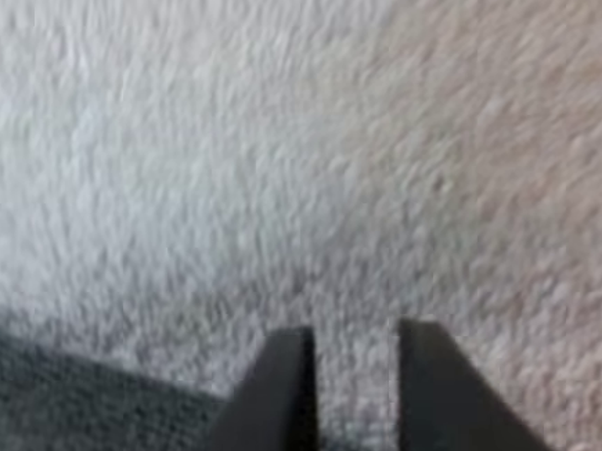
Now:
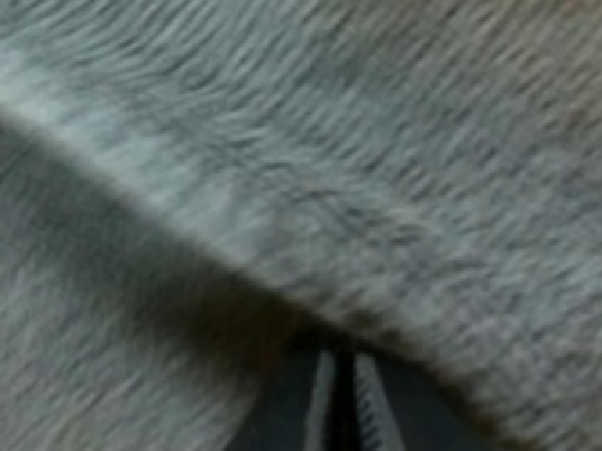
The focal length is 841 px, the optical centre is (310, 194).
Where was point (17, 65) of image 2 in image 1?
out of view
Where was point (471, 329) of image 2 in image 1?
out of view
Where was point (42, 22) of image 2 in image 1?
out of view
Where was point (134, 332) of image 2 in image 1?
out of view
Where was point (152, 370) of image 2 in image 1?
out of view
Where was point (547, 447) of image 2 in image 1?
out of view
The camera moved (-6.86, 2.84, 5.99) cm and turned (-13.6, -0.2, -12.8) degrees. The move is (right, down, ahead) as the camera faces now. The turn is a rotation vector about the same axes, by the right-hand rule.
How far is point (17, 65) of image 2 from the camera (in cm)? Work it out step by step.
In image 1: out of view, so can't triangulate
Depth by eye: about 13.3 cm
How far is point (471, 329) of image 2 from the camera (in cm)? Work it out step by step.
In image 1: out of view, so can't triangulate
Depth by eye: about 11.9 cm
